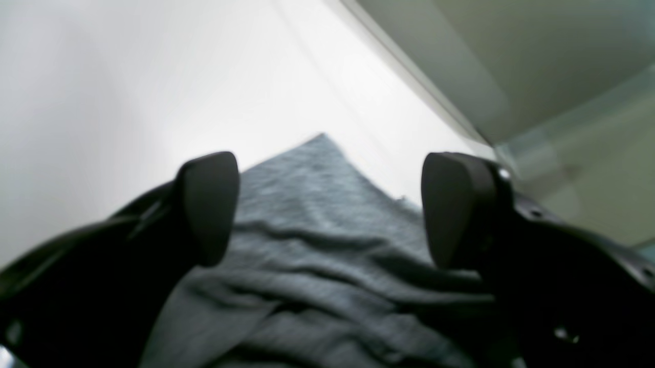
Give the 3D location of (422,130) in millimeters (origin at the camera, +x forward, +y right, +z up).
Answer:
(493, 160, 100)

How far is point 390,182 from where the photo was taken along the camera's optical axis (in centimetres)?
34.9

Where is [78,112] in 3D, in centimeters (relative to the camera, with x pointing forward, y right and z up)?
(16.7, -15.5, 4.5)

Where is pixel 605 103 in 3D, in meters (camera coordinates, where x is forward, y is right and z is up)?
(0.690, 0.689, 0.211)

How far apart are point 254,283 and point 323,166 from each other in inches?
5.47

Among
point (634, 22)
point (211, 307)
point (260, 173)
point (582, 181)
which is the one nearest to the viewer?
point (211, 307)

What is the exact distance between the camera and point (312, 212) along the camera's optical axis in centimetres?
24.3

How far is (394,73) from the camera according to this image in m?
0.534

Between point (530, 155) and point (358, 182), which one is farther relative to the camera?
point (530, 155)

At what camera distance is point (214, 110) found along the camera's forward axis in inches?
9.12

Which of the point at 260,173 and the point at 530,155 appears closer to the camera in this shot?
the point at 260,173

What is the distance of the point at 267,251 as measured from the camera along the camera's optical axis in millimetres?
198

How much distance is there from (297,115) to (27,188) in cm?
21.1

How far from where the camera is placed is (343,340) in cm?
19.9

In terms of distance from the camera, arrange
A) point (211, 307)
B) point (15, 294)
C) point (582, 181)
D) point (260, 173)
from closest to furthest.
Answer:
point (15, 294)
point (211, 307)
point (260, 173)
point (582, 181)

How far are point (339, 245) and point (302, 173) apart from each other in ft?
0.245

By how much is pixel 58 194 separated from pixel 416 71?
25.13 inches

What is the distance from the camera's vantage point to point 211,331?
0.152m

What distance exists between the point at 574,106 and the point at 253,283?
0.800m

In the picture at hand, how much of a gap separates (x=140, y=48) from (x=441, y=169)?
246mm

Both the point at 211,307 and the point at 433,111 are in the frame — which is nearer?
the point at 211,307

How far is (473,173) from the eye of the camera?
71mm

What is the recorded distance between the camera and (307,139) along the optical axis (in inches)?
11.41
